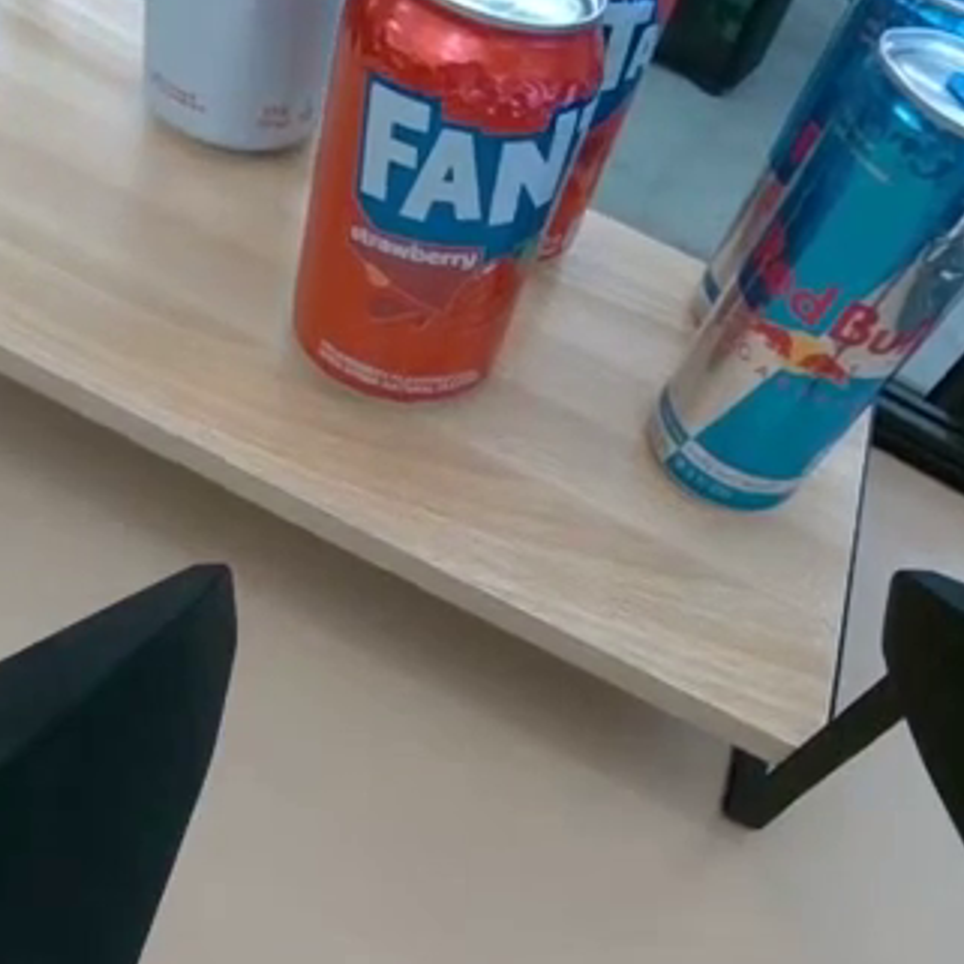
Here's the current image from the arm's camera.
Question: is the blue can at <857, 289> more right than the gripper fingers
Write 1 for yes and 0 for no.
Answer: 1

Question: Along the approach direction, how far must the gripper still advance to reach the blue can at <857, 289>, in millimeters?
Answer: Roughly 145 mm ahead of the tips.

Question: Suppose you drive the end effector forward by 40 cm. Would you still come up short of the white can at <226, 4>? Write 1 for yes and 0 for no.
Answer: 0

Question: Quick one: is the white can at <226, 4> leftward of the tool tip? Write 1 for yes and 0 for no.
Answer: 1

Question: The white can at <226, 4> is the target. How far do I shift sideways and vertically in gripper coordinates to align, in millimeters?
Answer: The gripper should go 92 mm to the left and 77 mm up.

